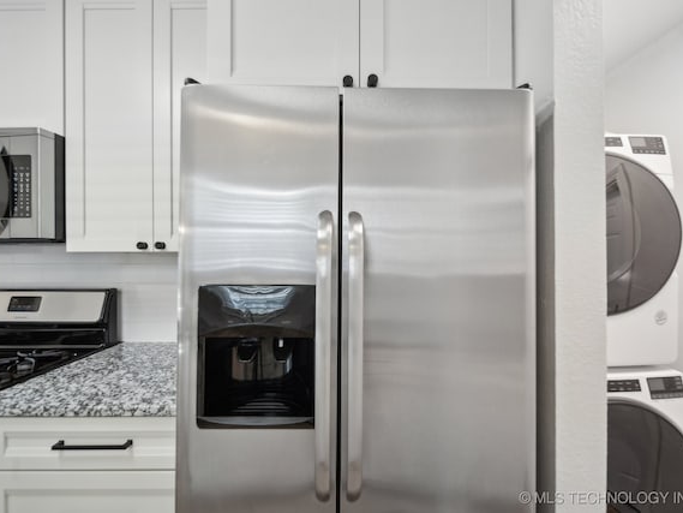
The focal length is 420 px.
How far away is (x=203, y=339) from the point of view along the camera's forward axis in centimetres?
107

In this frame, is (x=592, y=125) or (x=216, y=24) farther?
(x=216, y=24)

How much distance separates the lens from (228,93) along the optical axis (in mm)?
1085

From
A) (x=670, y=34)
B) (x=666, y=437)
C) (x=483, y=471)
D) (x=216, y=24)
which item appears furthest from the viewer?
(x=670, y=34)

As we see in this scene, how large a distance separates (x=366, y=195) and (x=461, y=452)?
70cm

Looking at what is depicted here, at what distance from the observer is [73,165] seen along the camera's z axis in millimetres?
1741

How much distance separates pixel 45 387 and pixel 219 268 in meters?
0.78

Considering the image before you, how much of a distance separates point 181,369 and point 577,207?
109 centimetres

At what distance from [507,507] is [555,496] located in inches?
5.5

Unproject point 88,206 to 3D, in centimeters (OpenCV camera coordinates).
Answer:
(-104, -21, 174)

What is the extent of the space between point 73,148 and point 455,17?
1540mm

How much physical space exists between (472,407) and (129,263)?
1.68m

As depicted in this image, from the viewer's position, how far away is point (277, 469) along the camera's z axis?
3.49ft

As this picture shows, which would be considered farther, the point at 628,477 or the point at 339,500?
the point at 628,477

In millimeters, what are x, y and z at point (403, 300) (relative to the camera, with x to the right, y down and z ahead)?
(160, 114, 1062)

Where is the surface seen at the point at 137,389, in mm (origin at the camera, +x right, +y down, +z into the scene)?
(-639, 419, 1329)

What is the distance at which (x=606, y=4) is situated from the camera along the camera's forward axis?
195 cm

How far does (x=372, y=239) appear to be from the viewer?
107 cm

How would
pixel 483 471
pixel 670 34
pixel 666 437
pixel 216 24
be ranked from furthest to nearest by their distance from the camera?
pixel 670 34 > pixel 666 437 > pixel 216 24 > pixel 483 471

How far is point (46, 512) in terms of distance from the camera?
1233mm

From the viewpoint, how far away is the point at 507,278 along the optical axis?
1051 mm

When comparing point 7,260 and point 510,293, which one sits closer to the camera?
point 510,293

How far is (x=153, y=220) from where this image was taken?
5.72 ft
